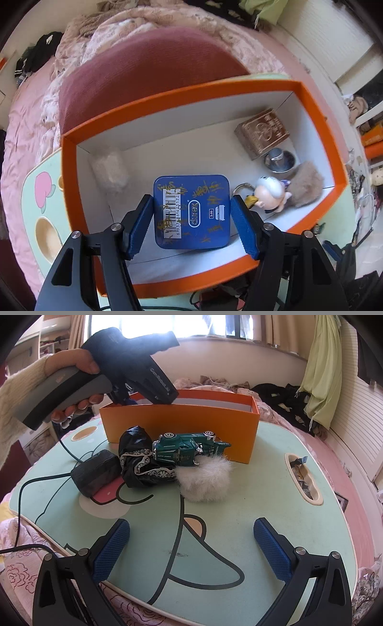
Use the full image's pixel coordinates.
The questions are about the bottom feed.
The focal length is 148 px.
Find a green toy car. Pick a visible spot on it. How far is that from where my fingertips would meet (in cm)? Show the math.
Where the fingertips would meet: pixel (191, 518), depth ~ 12.9 cm
Green toy car: pixel (189, 449), depth ~ 13.0 cm
Ahead = object depth - fingertip depth = 13.0 - 12.9 = 0.1 cm
Right of the fingertips ~ -0.2 cm
Down from the fingertips ~ -6.2 cm
Straight-line distance = sqrt(ahead**2 + right**2 + down**2) = sqrt(0.1**2 + (-0.2)**2 + (-6.2)**2) = 6.2 cm
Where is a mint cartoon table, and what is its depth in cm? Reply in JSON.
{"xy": [251, 501], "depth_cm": 14.6}
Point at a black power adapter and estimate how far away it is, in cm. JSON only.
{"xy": [95, 473], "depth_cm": 14.1}
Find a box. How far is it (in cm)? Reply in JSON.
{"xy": [180, 423], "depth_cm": 17.5}
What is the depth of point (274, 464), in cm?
20.5
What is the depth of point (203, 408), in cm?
15.5
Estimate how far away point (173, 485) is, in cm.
16.0
